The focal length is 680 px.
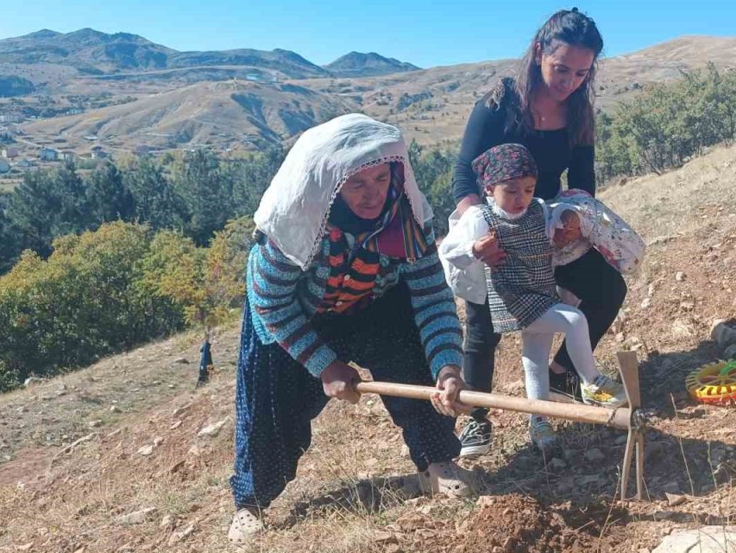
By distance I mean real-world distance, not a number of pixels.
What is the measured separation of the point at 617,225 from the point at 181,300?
27346 mm

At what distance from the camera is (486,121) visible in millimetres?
3097

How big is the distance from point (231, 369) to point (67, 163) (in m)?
57.5

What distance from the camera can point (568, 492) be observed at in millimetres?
2624

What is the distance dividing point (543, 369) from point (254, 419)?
126 centimetres

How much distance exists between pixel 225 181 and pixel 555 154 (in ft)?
230

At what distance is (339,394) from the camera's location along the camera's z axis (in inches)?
105

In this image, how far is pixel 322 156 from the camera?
241 cm

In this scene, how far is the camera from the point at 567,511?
92.4 inches

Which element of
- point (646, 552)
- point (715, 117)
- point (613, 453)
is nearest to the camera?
point (646, 552)

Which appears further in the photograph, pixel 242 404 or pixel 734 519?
pixel 242 404

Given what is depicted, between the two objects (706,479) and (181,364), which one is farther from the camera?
(181,364)

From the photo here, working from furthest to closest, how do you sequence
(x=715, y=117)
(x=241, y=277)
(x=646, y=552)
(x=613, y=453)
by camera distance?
1. (x=715, y=117)
2. (x=241, y=277)
3. (x=613, y=453)
4. (x=646, y=552)

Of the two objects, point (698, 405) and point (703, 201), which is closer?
point (698, 405)

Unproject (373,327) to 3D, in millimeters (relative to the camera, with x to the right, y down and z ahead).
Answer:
(26, 217, 2927)

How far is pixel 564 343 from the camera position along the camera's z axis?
318 cm

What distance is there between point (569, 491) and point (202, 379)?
8.34m

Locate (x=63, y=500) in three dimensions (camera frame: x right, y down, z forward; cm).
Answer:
(-218, 161, 511)

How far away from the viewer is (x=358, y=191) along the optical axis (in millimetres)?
2526

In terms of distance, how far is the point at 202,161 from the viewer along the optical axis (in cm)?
7109

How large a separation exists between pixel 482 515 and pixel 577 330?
91cm

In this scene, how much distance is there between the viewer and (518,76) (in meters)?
3.09

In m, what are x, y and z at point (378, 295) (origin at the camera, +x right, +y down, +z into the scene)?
(0.05, 0.08, 2.89)
